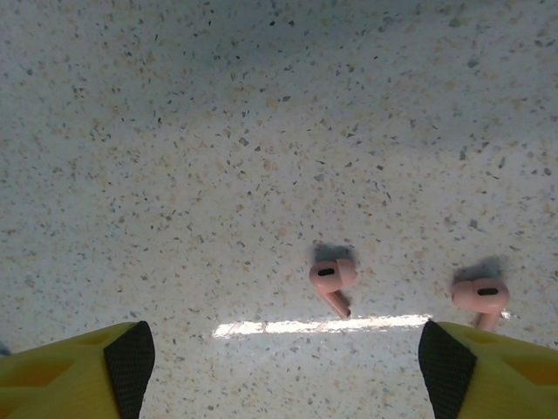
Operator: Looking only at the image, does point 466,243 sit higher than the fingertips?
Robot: yes
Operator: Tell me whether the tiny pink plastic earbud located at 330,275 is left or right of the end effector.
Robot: right
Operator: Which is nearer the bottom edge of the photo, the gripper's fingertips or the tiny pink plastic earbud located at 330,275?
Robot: the gripper's fingertips
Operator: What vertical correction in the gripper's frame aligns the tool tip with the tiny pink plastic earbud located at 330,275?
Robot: 2.3 cm down
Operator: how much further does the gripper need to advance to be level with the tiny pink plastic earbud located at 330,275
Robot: 6.1 cm
